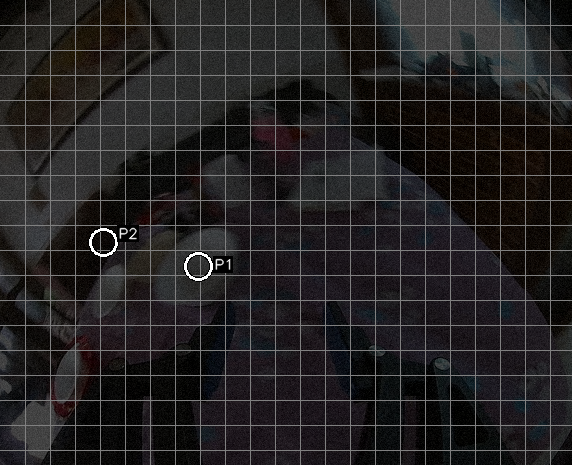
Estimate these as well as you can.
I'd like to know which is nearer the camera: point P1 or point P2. Point P1
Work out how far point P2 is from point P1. 1.609 meters
